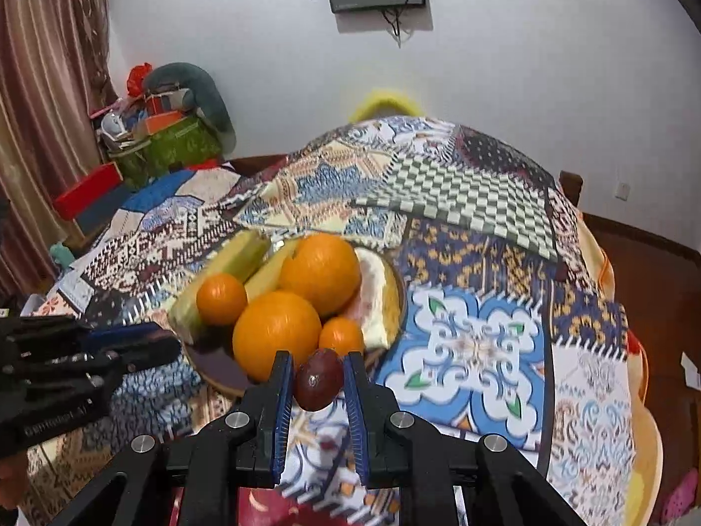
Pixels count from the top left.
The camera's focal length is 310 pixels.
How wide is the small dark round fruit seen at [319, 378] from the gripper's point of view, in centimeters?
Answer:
It's about 2.5 cm across.
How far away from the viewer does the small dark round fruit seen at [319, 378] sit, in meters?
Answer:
Depth: 0.119 m.
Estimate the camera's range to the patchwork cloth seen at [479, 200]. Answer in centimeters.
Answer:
Approximately 36.6 cm.
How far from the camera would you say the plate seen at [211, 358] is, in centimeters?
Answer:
About 22.8 cm from the camera.
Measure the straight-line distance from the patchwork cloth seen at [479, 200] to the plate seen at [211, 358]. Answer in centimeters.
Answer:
Somewhere around 37.7 cm.
